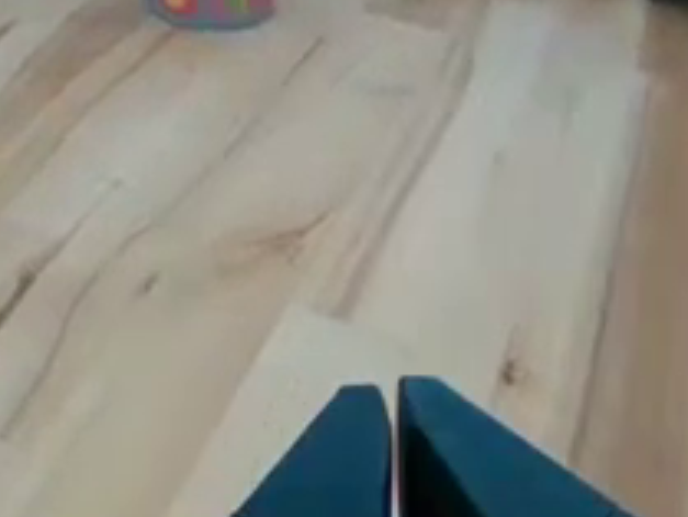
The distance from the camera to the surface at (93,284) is 13.7 in.
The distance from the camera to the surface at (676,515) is 11.9 in.
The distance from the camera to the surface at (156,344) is 13.0 in.
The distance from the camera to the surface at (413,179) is 16.3 in.
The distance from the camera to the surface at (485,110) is 18.2 in.
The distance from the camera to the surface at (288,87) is 18.1 in.
